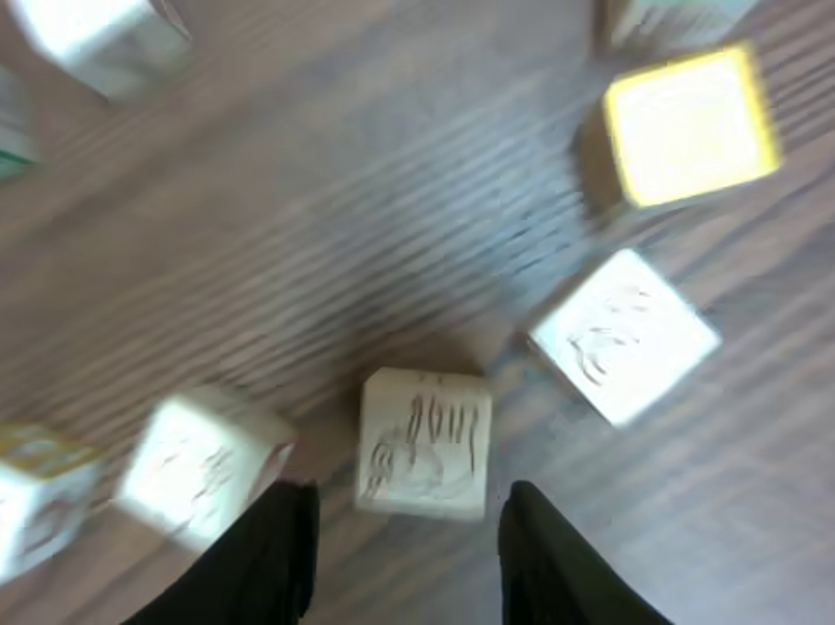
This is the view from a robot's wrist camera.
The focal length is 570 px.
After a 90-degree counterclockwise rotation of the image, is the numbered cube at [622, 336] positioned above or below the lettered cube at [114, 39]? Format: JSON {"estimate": "above"}
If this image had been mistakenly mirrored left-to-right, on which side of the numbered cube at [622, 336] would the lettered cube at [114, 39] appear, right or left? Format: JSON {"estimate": "right"}
